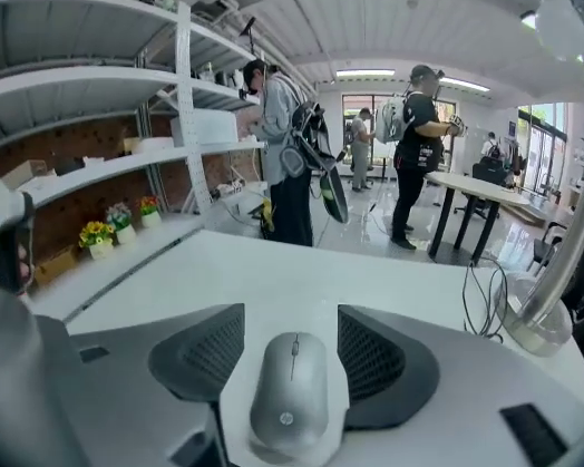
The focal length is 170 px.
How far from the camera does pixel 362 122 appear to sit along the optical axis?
2586 millimetres

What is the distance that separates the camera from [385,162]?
4.000m

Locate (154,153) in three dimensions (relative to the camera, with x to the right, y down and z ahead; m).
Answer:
(-0.676, -0.381, 0.632)

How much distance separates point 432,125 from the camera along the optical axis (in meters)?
0.846

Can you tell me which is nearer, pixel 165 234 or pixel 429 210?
pixel 165 234

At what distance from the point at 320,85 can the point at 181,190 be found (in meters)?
4.499

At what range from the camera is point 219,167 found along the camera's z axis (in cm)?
185.5

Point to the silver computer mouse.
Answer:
(291,399)

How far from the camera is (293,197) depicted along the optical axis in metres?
1.006

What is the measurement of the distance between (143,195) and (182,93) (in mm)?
861

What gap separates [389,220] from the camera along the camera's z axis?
2166 mm

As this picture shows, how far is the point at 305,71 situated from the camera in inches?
111.06

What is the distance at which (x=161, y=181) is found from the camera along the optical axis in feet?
3.817

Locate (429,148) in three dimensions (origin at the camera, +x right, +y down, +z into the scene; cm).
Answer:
(111.2, -66.1, 103.1)

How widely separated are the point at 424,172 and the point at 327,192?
958 mm

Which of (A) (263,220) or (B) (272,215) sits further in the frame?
(A) (263,220)

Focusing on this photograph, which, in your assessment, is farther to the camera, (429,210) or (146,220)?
(429,210)

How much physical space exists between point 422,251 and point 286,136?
1.726m
